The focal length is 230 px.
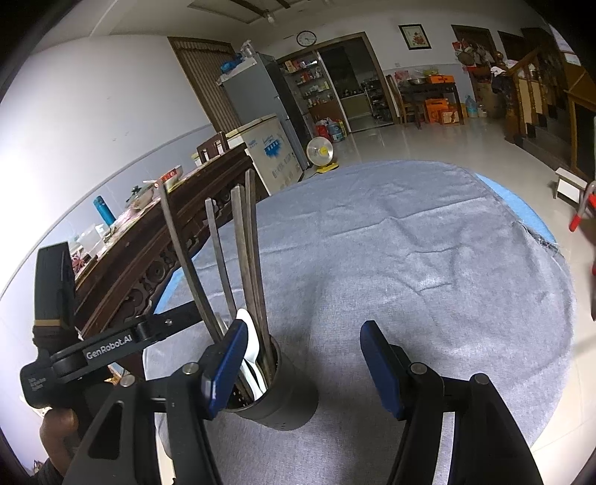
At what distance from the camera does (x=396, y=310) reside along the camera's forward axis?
0.854 ft

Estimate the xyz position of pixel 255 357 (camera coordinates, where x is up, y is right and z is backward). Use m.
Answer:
(-0.072, -0.036, -0.163)

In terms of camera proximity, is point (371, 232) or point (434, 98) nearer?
point (371, 232)

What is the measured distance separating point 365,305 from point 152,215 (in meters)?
0.566

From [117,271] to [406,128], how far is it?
407.1cm

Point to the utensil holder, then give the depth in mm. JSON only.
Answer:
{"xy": [276, 392], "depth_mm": 150}

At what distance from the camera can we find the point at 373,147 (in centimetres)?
274.6

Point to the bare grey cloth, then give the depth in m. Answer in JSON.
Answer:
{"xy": [428, 261], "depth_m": 0.291}

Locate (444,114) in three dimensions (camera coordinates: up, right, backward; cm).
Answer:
(242.1, 232.2, -260.1)

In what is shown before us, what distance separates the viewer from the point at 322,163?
2494 millimetres

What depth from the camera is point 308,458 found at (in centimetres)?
16.6

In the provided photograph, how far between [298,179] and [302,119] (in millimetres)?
1137

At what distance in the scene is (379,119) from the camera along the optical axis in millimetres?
3919

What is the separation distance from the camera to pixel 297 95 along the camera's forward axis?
2932 mm

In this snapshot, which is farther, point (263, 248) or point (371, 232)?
point (263, 248)

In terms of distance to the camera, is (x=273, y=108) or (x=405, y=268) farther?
(x=273, y=108)

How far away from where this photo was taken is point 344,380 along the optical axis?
0.222 metres

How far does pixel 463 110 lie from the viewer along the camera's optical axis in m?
2.632

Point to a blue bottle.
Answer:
(104, 211)

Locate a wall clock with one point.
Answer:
(306, 38)

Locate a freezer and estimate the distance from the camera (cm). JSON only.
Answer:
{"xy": [272, 153], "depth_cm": 200.7}

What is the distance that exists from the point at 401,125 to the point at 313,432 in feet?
14.477
